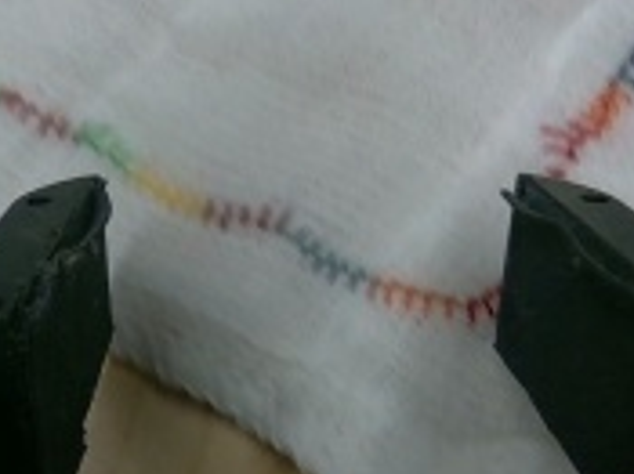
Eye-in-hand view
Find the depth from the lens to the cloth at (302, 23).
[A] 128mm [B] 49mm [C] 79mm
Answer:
A
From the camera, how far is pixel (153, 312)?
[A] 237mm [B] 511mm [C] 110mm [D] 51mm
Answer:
C
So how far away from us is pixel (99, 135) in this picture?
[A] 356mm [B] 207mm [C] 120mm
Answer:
C
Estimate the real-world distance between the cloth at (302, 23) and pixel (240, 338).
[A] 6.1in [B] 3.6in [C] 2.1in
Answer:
C
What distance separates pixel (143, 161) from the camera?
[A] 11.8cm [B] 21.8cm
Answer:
A
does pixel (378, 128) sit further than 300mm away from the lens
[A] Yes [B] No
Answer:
B
